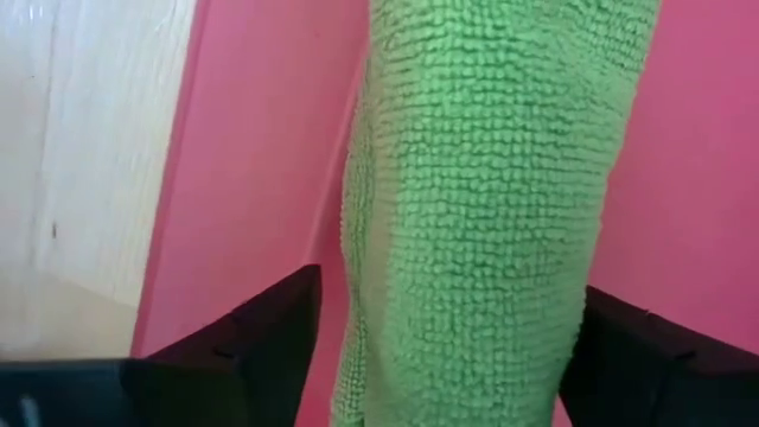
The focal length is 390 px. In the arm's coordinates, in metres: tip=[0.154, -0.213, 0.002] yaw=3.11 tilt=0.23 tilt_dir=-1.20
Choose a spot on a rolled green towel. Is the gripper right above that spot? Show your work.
Rolled green towel: at (486, 203)
Spot straight below the gripper: (418, 284)
Offset right in the image ≈ 0.011 m
Offset up in the image ≈ 0.027 m
Image right, in the arm's axes = (cos(yaw), sin(yaw)) = (cos(3.11), sin(3.11)) = (-1.000, 0.032)
Image up, in the arm's axes = (-sin(yaw), cos(yaw)) = (-0.032, -1.000)
Move = offset right · image right + offset up · image up = 0.011 · (-1.000, 0.032) + 0.027 · (-0.032, -1.000) = (-0.012, -0.027) m
New position = tip + move = (0.154, -0.213) + (-0.012, -0.027) = (0.142, -0.240) m
Distance to move = √((-0.012)² + (-0.027)²) = 0.030 m
Lined up (within 0.02 m)? 0.030 ≥ 0.02, so no
